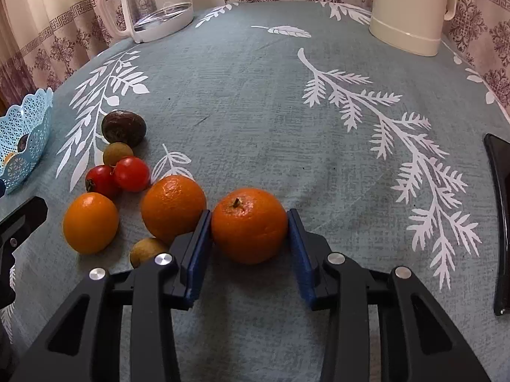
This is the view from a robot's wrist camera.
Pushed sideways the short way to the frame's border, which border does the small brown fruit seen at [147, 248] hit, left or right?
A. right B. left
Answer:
B
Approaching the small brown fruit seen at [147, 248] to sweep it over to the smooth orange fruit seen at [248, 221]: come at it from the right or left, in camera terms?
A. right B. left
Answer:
B
